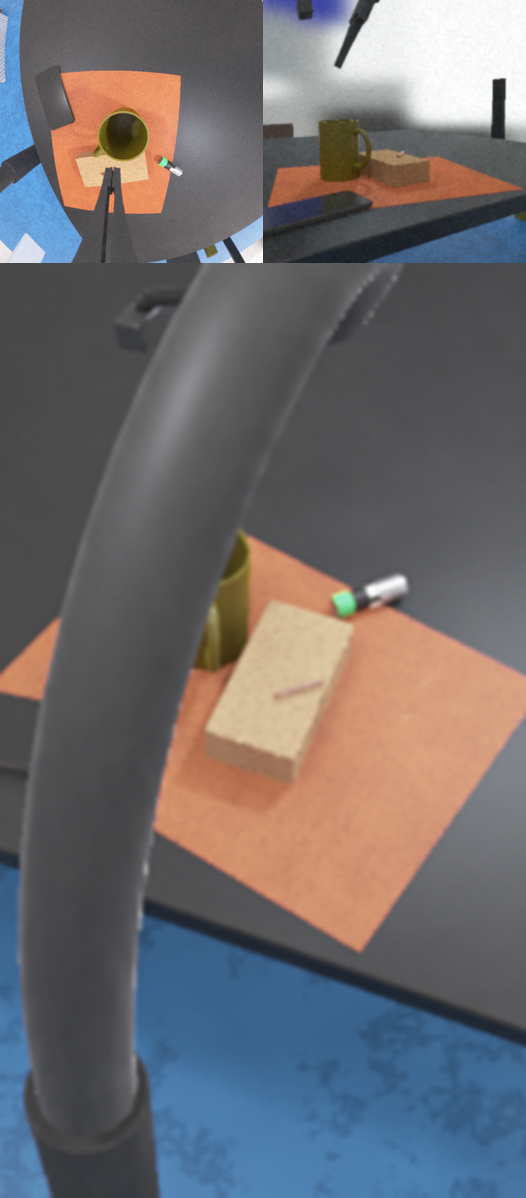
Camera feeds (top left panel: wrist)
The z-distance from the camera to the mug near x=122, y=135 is 310 mm.
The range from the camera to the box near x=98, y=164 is 287 mm.
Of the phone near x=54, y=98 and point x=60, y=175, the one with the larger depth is point x=60, y=175.
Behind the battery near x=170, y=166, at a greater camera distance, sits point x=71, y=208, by 54 mm.
